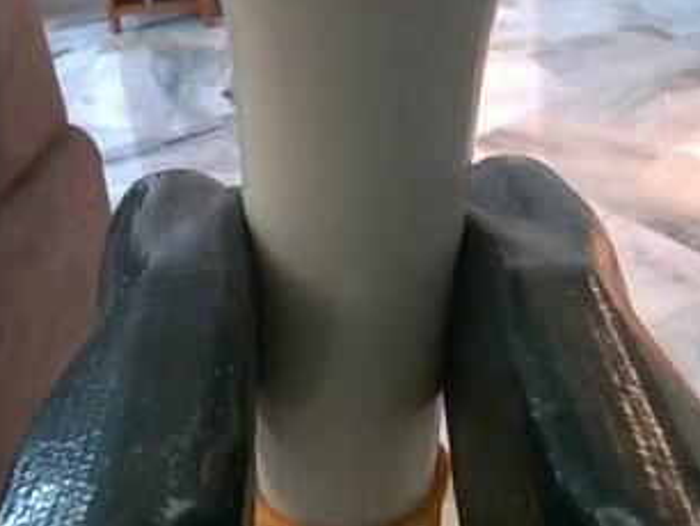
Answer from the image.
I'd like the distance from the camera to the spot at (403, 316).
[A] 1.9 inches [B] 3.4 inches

[B] 3.4 inches

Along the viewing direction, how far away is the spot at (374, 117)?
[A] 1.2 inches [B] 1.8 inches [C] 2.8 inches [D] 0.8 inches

[C] 2.8 inches

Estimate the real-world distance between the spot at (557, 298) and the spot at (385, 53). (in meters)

0.023 meters.

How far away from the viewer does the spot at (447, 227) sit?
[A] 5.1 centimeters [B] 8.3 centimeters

[B] 8.3 centimeters

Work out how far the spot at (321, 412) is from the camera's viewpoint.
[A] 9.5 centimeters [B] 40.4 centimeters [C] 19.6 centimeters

[A] 9.5 centimeters

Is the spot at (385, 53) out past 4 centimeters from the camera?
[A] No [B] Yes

[B] Yes

